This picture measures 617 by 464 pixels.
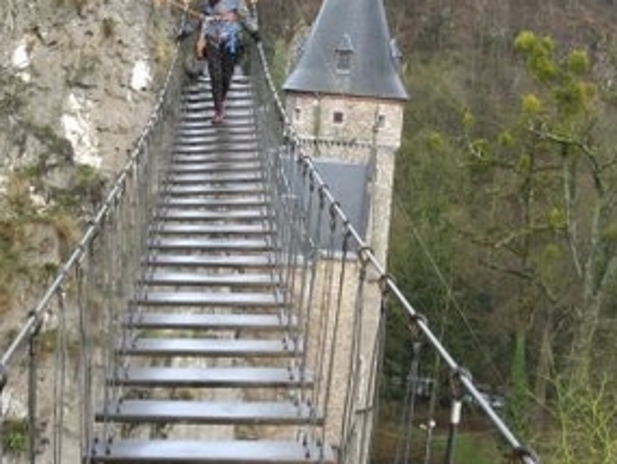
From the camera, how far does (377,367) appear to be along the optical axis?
3.02 m

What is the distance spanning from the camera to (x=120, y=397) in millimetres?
4797

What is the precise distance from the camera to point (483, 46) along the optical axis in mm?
40680

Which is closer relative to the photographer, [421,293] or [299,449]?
[299,449]

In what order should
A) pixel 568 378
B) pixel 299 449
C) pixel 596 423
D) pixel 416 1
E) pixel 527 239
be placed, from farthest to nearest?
1. pixel 416 1
2. pixel 527 239
3. pixel 568 378
4. pixel 596 423
5. pixel 299 449

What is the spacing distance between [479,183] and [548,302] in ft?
23.7

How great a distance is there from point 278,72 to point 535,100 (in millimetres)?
13338

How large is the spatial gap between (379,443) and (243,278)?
19334mm

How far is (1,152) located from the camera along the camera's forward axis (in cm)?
841

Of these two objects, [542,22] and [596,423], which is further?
[542,22]

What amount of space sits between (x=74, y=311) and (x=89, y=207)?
959mm

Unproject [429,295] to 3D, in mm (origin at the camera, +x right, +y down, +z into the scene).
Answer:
(3015, 1582, 27347)

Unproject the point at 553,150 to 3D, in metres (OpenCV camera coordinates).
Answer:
(4.59, -1.55, 20.55)

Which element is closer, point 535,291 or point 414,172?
point 535,291

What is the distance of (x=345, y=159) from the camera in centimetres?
2547

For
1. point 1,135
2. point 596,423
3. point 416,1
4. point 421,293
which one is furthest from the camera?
point 416,1

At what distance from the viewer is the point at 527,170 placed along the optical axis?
19.7 metres

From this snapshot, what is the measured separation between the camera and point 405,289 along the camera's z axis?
91.1ft

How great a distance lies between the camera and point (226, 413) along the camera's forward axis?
14.3ft

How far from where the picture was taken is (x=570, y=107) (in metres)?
18.5

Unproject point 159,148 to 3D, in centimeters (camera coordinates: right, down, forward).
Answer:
(-121, -68, 858)

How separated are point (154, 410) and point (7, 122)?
4.80 meters

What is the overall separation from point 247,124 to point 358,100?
572 inches
